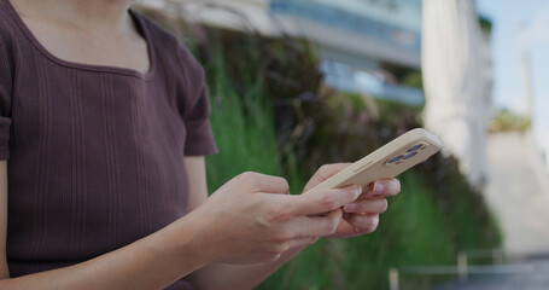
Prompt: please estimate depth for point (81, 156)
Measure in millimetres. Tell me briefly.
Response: The camera is separated from point (81, 156) by 825 millimetres.

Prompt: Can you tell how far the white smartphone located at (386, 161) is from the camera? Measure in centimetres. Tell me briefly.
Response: The white smartphone located at (386, 161) appears at a camera distance of 74.4 centimetres.

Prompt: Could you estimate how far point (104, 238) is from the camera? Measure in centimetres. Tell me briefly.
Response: The depth of point (104, 238) is 82.9 centimetres.

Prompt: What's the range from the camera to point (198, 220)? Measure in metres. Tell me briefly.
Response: The range from the camera to point (198, 220) is 0.709 metres.

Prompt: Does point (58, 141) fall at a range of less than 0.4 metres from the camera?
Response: Nope

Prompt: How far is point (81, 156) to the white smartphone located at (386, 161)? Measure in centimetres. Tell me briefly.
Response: A string stretched from point (81, 156) to the white smartphone located at (386, 161) would measure 28.9 centimetres.

